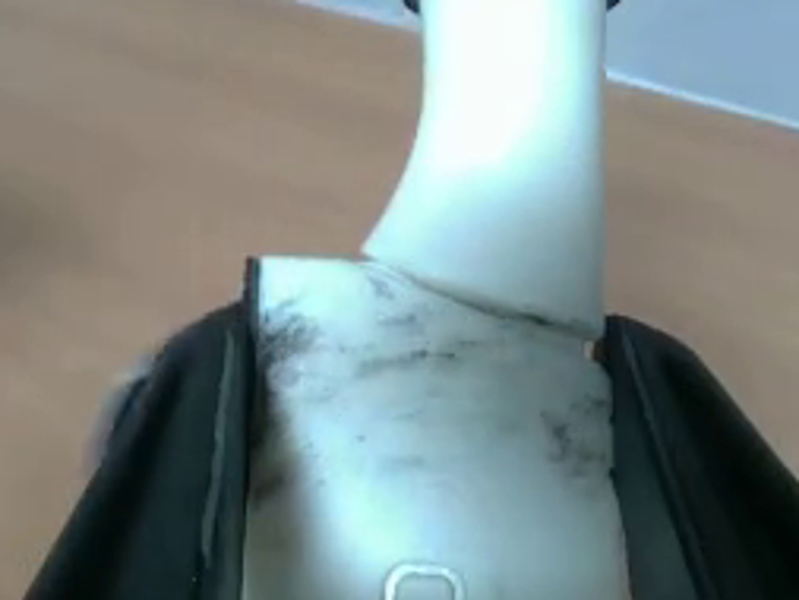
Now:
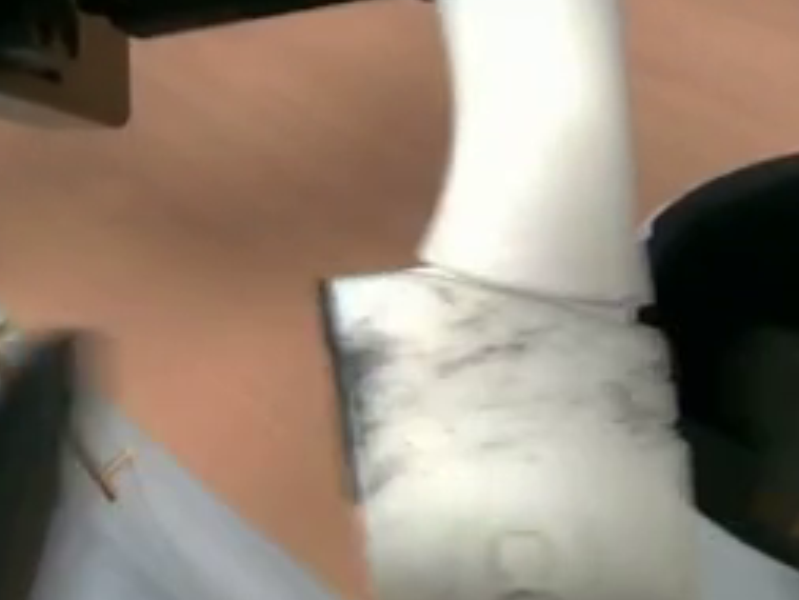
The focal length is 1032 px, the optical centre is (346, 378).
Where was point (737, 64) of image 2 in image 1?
[366, 184]
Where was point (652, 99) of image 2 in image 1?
[292, 221]
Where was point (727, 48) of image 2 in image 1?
[359, 170]
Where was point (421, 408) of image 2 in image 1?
moved
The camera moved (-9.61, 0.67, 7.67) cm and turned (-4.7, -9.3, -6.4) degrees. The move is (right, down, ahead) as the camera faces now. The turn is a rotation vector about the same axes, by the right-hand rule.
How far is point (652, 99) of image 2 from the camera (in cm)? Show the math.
Match in image 1: (292, 221)
Lens distortion: small
With the camera's turn undone = (292, 221) rotated by (4.7, 9.3, 6.4) degrees = (483, 136)
Shift in x = 483 - 652 = -169 px
Pixels from centre = 483 - 346 = 137 px
Depth = (focal length * move right - pixels from centre * move ahead) / shift = (1032 * (-9.61) - 137 * 7.67) / (-169) = (-9917.52 - 1050.79) / (-169) = -10968.31 / (-169) = 64.9 cm
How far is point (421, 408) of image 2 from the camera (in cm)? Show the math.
Match in image 1: it moved, so can't triangulate
Estimated depth: about 14.1 cm
